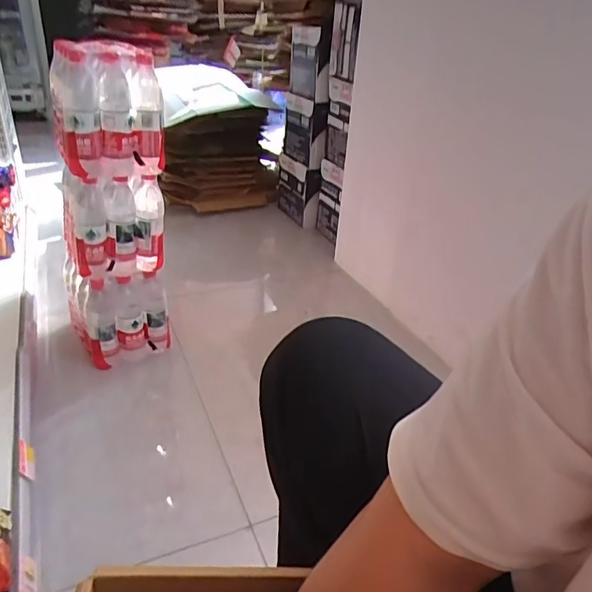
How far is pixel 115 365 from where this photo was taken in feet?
3.640

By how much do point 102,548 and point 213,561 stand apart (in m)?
0.170

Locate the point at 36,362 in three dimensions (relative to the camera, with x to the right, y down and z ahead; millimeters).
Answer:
(-520, 133, 1007)

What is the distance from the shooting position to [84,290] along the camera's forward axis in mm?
1089

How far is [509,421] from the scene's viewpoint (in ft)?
0.846

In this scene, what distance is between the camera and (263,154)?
206.4cm

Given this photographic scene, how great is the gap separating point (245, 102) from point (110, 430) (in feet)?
4.211

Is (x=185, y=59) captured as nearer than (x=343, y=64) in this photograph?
No

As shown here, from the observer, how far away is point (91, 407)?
3.494ft

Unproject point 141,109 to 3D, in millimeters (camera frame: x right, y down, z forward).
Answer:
(-283, -341, 916)

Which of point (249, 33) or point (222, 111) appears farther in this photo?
point (249, 33)

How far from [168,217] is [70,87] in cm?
97.2

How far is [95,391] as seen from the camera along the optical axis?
1.073 m

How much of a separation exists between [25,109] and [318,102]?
1590mm

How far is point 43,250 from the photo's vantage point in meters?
1.561

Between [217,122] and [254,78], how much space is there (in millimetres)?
777

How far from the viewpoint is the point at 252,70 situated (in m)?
2.397

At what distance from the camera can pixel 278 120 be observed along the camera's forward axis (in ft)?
7.139

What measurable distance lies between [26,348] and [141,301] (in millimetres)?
240

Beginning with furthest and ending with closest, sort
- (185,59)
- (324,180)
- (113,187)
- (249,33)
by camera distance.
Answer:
(185,59), (249,33), (324,180), (113,187)

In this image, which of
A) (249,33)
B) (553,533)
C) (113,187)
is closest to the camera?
(553,533)

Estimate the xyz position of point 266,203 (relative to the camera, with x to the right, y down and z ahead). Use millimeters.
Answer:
(-104, -330, 1799)

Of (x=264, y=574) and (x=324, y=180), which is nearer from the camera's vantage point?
(x=264, y=574)
